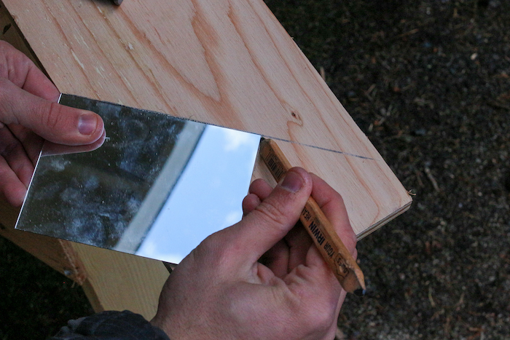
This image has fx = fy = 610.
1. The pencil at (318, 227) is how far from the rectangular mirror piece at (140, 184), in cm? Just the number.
13.9
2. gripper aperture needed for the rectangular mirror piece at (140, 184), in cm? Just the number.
11.2
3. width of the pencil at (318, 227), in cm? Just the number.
1.5
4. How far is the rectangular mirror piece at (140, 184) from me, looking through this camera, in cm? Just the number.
45.4
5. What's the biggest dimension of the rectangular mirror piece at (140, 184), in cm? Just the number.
17.1
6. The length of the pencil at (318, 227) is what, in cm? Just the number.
12.1
